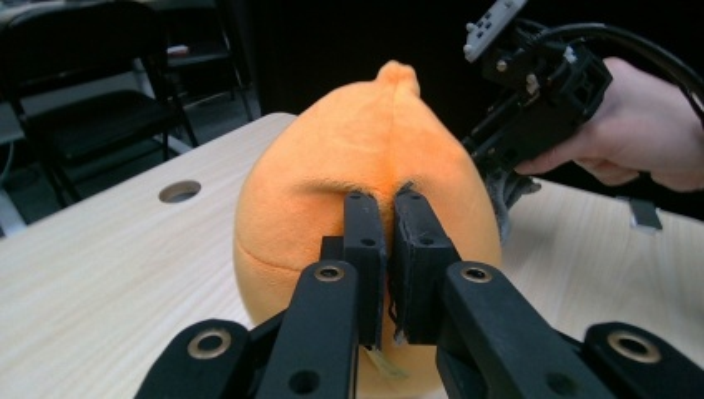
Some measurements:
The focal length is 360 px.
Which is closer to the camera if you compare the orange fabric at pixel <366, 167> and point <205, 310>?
orange fabric at pixel <366, 167>

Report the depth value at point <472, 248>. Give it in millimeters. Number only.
123

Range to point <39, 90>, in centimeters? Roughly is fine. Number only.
130

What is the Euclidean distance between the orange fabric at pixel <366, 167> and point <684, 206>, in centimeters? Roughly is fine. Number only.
44

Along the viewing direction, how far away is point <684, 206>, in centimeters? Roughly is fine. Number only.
38

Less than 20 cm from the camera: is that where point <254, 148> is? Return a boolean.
False

